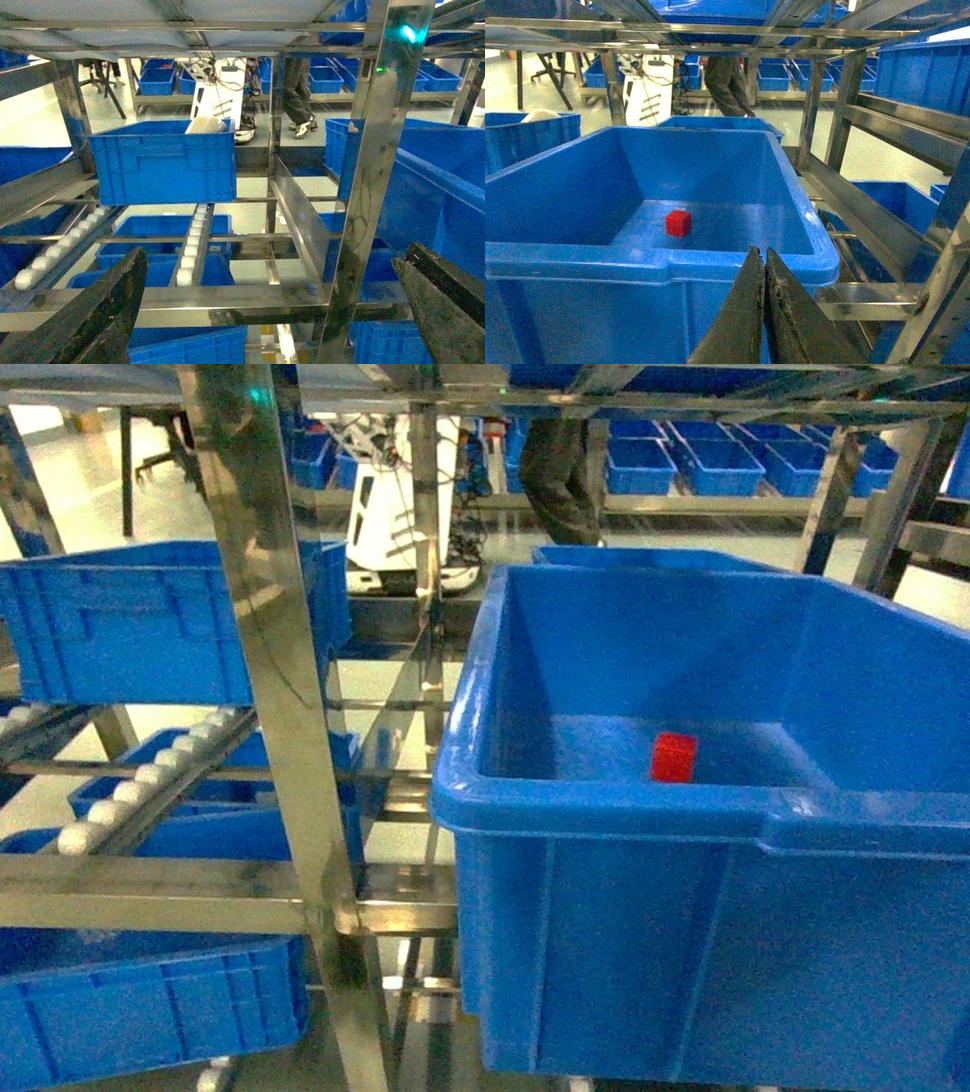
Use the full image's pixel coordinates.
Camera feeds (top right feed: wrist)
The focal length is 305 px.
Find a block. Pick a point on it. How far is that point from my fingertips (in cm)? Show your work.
Where the fingertips would meet: pixel (761, 257), depth ≈ 10.1 cm
Block: pixel (678, 221), depth ≈ 54.4 cm
Forward = object depth - fingertip depth = 54.4 - 10.1 = 44.3 cm
Right of the fingertips ≈ -10.8 cm
Down from the fingertips ≈ 3.6 cm
Straight-line distance = √(forward² + right² + down²) = √(44.3² + (-10.8)² + 3.6²) = 45.7 cm
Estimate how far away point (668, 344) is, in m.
0.25
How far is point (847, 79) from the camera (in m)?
0.94
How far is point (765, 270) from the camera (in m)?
0.09
